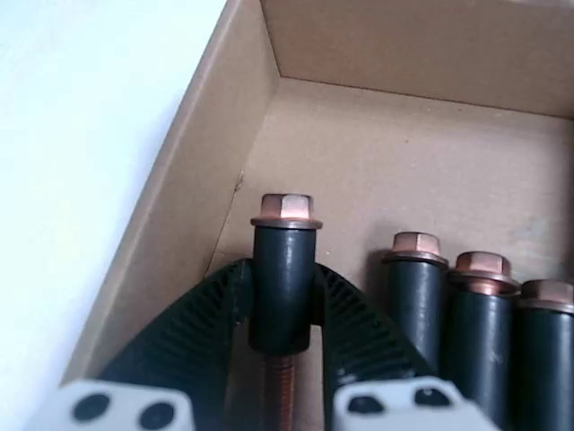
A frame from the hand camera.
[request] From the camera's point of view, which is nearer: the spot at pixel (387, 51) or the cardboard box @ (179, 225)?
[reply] The cardboard box @ (179, 225)
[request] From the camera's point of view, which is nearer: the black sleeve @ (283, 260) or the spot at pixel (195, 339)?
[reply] The spot at pixel (195, 339)
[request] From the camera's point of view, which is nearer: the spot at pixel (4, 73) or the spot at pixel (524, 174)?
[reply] The spot at pixel (524, 174)
